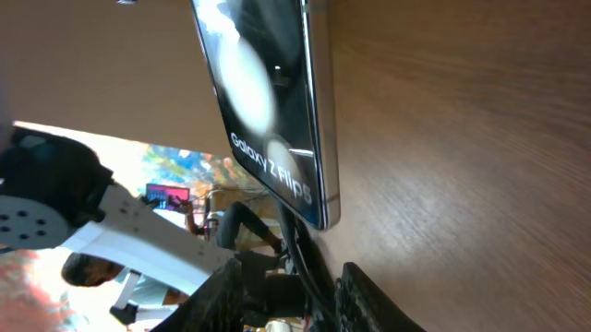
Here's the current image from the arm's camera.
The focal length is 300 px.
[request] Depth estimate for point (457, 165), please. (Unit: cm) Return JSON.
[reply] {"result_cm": 26.7}
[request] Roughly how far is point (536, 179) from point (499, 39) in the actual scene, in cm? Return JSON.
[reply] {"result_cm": 12.0}
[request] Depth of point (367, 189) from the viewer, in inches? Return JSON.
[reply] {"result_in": 15.6}
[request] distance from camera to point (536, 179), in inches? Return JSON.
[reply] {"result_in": 8.0}
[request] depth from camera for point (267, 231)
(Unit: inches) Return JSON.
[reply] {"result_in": 78.7}
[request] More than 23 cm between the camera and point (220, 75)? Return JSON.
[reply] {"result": false}
